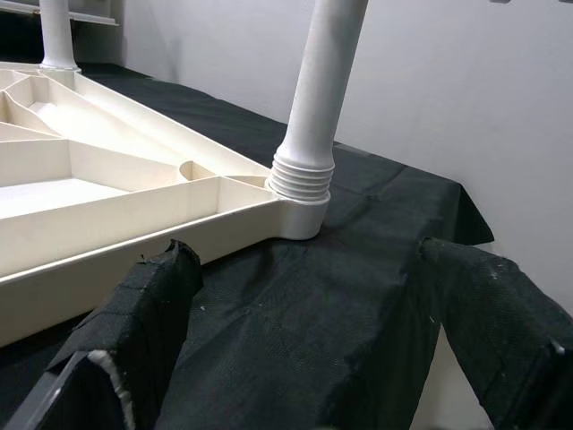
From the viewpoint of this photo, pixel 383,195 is 43.1 cm away.
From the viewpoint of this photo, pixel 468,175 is 57.5 cm away.
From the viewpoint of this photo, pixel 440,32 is 53.3 cm away.
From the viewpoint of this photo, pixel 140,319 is 6.6 cm away.
